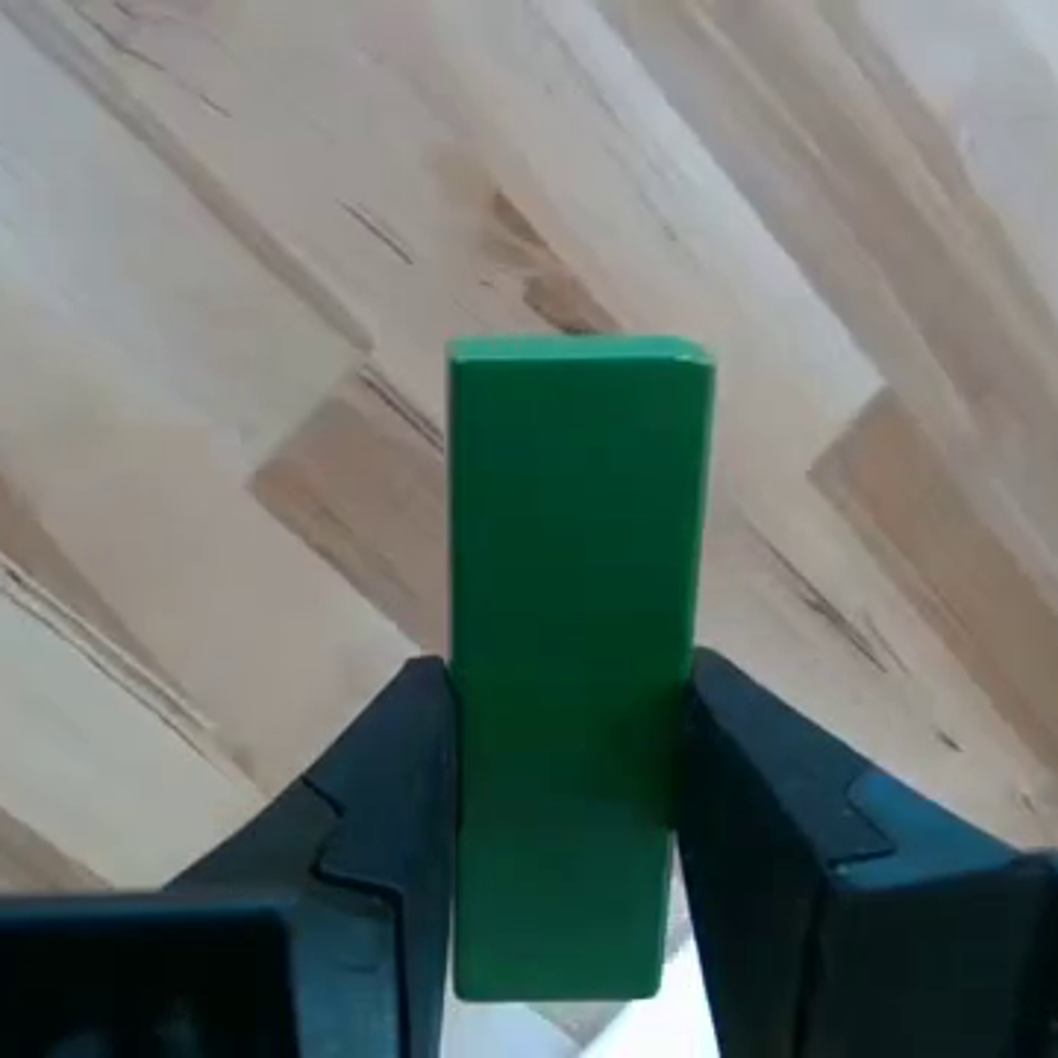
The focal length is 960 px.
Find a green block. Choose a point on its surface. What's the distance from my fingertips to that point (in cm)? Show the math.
Where the fingertips would meet: pixel (551, 694), depth: about 10.9 cm
Green block: pixel (577, 409), depth: about 8.6 cm
Ahead = object depth - fingertip depth = 8.6 - 10.9 = -2.3 cm
Right of the fingertips: about 0.0 cm
Down from the fingertips: about -2.9 cm
Total distance = sqrt(ahead^2 + right^2 + down^2) = sqrt((-2.3)^2 + 0.0^2 + (-2.9)^2) = 3.7 cm
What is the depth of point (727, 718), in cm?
8.6
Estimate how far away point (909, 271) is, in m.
0.250
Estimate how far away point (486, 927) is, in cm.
9.9
